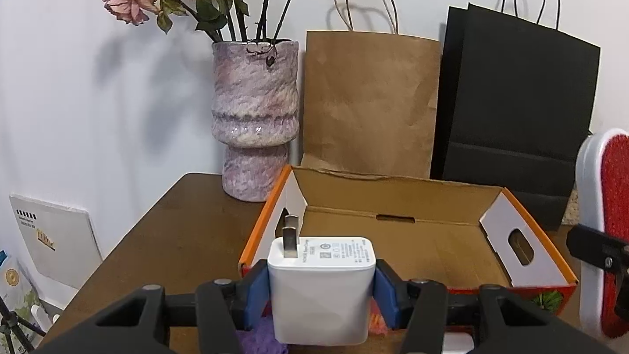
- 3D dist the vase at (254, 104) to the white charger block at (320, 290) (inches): 13.1
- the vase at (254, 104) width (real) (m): 0.124
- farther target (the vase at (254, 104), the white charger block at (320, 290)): vase
